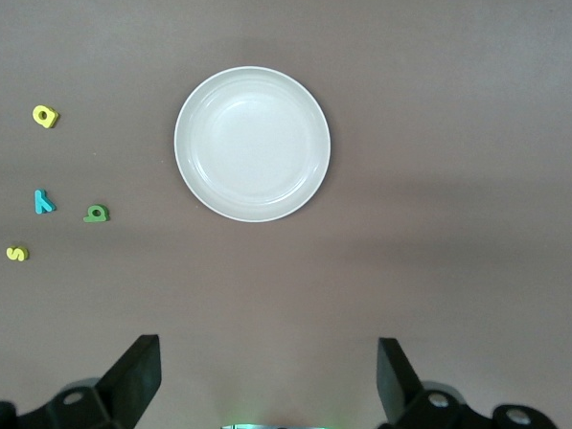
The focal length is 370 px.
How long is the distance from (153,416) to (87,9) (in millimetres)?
634

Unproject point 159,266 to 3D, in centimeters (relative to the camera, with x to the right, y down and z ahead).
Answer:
(-18.8, 7.8, 55.8)

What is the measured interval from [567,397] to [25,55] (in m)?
0.970

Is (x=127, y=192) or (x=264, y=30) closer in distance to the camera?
(x=264, y=30)

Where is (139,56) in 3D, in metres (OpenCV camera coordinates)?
(-0.183, -0.198, 0.465)

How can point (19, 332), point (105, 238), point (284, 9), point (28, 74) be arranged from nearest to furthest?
point (284, 9), point (28, 74), point (105, 238), point (19, 332)

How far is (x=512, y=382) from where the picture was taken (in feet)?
2.005

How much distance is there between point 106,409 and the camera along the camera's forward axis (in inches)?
4.46

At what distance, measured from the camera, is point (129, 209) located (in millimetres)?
529

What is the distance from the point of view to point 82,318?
0.590m

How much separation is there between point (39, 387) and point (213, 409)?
0.960 feet

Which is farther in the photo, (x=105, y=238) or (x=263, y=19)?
(x=105, y=238)

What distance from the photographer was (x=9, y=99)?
19.08 inches

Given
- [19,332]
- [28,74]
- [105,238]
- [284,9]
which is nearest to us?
[284,9]

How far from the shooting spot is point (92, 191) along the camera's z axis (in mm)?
522

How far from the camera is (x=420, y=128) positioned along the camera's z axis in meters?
0.484

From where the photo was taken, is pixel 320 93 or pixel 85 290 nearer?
pixel 320 93

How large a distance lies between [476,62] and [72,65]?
511 millimetres

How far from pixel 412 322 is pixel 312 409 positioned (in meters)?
0.235

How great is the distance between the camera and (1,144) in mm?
503

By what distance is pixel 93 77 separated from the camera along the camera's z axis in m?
0.474

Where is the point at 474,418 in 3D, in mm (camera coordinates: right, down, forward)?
(53, 58, 103)

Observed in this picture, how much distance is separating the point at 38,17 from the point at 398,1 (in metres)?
0.436
